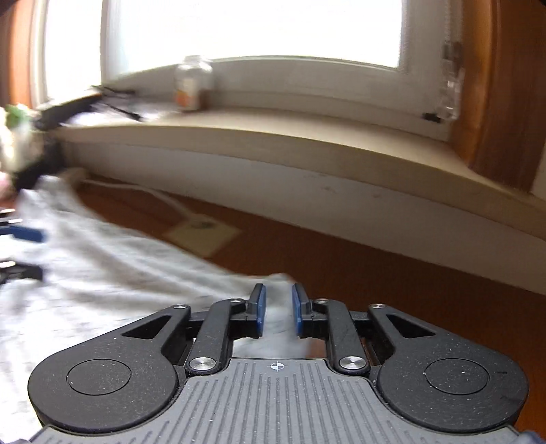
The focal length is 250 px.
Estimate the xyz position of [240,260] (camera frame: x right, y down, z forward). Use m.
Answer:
(-0.031, 0.032, 0.238)

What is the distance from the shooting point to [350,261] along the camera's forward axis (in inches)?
9.40

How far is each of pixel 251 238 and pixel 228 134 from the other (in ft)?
0.354

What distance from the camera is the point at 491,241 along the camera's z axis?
0.209m

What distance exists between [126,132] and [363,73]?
304mm

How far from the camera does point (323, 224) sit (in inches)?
11.16

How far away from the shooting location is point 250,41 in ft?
1.044

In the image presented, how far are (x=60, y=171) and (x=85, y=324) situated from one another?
410 millimetres

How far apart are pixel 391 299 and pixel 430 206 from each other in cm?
10.3

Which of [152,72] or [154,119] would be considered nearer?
[154,119]

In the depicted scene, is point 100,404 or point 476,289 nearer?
point 100,404

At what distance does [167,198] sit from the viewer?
329 millimetres

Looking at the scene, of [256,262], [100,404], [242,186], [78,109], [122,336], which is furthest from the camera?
[78,109]

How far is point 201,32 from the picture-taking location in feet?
1.093

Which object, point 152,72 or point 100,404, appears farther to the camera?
point 152,72

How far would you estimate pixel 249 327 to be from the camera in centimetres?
8.8

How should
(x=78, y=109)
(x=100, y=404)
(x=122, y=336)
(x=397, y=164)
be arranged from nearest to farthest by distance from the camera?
(x=100, y=404) → (x=122, y=336) → (x=397, y=164) → (x=78, y=109)

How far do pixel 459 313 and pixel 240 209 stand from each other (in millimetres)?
268

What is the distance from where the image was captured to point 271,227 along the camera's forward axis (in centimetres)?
28.3

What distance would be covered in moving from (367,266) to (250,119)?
0.191 meters

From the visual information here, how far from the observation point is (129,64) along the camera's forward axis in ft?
1.331

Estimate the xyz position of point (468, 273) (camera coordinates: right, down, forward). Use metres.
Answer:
(0.214, 0.052, 0.219)

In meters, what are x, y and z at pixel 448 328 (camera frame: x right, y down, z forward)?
(0.148, 0.086, 0.168)
